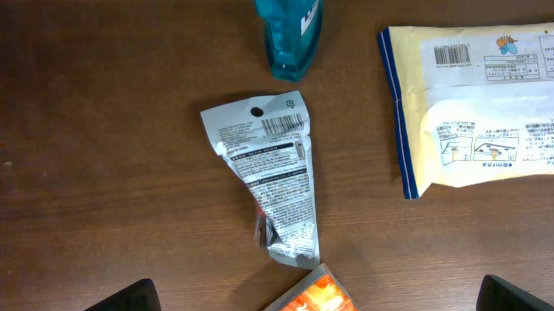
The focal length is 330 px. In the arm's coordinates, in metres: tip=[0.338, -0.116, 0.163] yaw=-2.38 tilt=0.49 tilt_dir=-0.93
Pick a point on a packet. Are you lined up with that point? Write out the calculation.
Packet: pixel (516, 95)
Where the gripper would land: (306, 231)
Gap right in the picture: about 0.155 m
Gap up in the picture: about 0.103 m
Picture right, in the arm's axes = (cos(yaw), sin(yaw)) = (cos(-2.38), sin(-2.38)) = (-0.724, -0.690)
Picture up, in the arm's axes = (-sin(yaw), cos(yaw)) = (0.690, -0.724)
Move = gap right * picture right + gap up * picture up = 0.155 * (-0.724, -0.690) + 0.103 * (0.690, -0.724) = (-0.041, -0.182) m
New position = tip + move = (0.338, -0.116) + (-0.041, -0.182) = (0.297, -0.298) m
Distance to move = sqrt((-0.041)^2 + (-0.182)^2) = 0.187 m
Lined up (within 0.02 m)? 0.187 >= 0.02, so no
